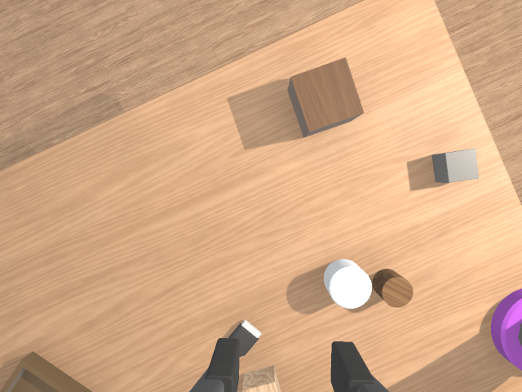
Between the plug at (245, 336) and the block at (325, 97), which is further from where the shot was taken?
Between the block at (325, 97) and the plug at (245, 336), the more distant from the lens is the plug.
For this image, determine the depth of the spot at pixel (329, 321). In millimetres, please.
The distance between the lens and the spot at pixel (329, 321) is 409 millimeters.
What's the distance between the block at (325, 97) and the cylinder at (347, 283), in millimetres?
Measured in 3D, the distance from the block at (325, 97) to the cylinder at (347, 283) is 182 millimeters.
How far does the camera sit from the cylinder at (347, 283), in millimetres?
In this image, the depth of the cylinder at (347, 283) is roughly 368 millimeters.
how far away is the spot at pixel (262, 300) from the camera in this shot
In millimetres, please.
The camera depth at the spot at pixel (262, 300) is 409 millimeters.
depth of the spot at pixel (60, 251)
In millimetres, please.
The distance from the camera to the spot at pixel (60, 251) is 409 millimeters.
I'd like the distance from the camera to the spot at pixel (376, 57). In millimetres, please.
The camera is separated from the spot at pixel (376, 57) by 394 millimeters.
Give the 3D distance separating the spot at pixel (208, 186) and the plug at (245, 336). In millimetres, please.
The straight-line distance between the spot at pixel (208, 186) and the plug at (245, 336) is 167 millimeters.
